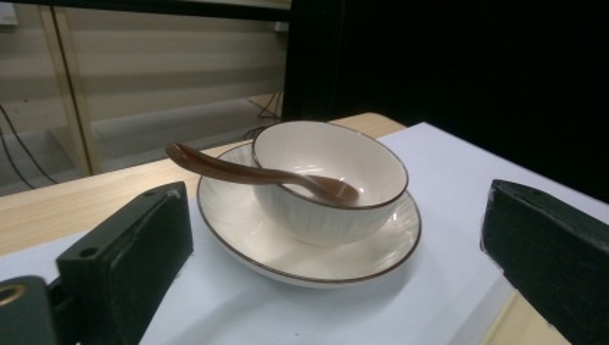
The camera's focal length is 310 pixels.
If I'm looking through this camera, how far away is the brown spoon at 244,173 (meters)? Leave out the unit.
0.151
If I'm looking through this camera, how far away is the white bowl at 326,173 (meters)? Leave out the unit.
0.270
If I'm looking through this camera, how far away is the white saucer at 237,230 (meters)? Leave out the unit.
0.241
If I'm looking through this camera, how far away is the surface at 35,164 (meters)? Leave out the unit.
1.254
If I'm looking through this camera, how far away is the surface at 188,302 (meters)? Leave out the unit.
0.191
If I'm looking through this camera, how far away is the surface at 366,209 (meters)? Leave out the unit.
0.183
